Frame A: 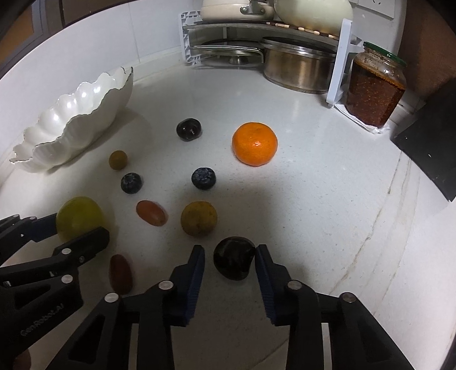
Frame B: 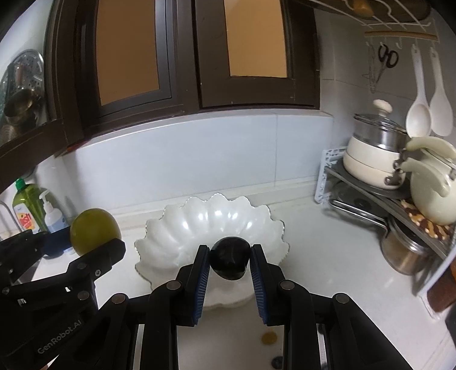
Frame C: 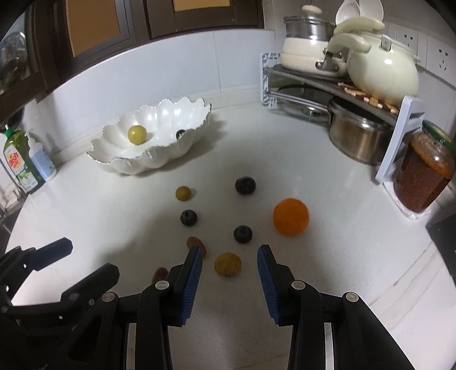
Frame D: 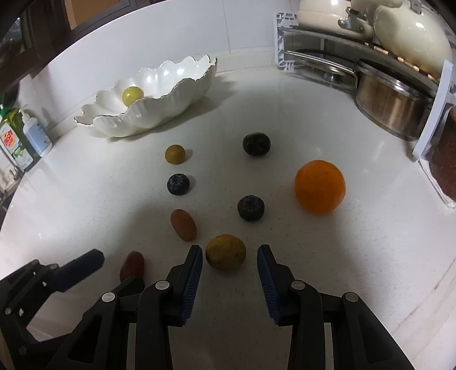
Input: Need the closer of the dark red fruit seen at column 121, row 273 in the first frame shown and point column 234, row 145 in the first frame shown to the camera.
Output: the dark red fruit seen at column 121, row 273 in the first frame shown
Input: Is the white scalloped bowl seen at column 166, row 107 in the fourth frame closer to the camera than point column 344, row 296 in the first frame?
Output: no
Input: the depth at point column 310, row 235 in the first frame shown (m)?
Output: approx. 0.138 m
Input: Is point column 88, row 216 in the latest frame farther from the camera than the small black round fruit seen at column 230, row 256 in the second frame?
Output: yes
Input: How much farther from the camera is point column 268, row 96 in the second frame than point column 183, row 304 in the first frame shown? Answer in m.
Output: 0.394 m
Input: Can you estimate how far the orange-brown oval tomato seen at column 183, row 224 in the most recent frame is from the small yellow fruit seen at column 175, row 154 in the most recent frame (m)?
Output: approx. 0.088 m
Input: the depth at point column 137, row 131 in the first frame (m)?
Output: approx. 0.240 m
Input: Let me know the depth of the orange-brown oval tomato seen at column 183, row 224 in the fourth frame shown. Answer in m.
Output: approx. 0.142 m
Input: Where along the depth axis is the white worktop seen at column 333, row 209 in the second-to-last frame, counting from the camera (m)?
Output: approx. 0.233 m
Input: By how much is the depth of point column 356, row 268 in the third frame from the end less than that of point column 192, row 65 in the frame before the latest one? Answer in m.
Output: 0.151 m
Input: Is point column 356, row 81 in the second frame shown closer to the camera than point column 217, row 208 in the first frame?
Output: no
